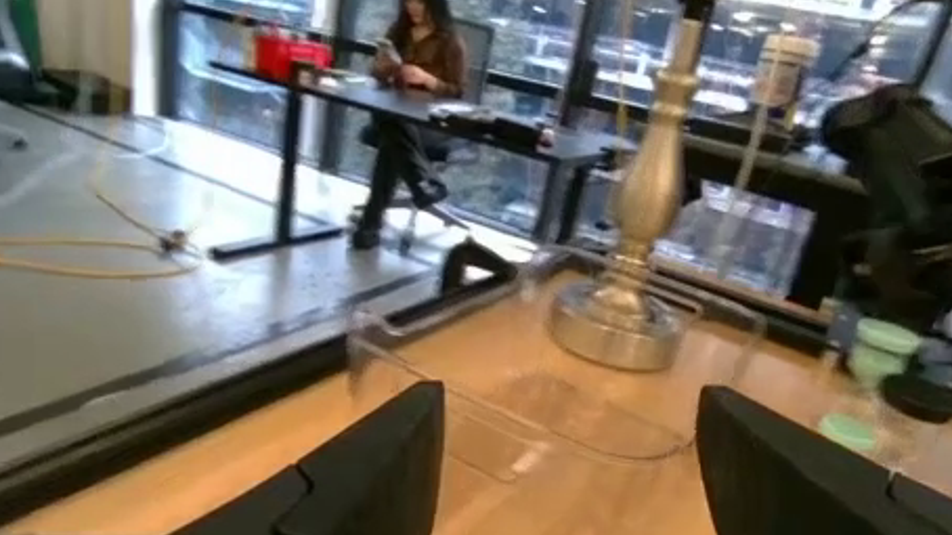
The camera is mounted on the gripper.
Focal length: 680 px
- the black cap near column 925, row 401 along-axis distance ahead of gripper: 25.6 cm
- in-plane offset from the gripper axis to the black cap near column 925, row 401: 23.7 cm right and 13.9 cm down
